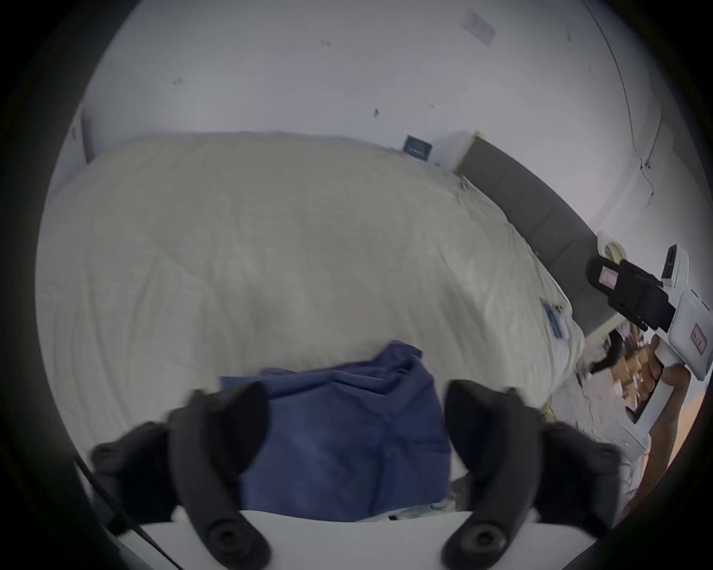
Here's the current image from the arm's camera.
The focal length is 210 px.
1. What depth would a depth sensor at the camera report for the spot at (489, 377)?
Close to 309 millimeters.
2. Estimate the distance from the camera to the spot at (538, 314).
Roughly 486 millimeters from the viewpoint.
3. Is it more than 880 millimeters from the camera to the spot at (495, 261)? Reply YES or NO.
NO
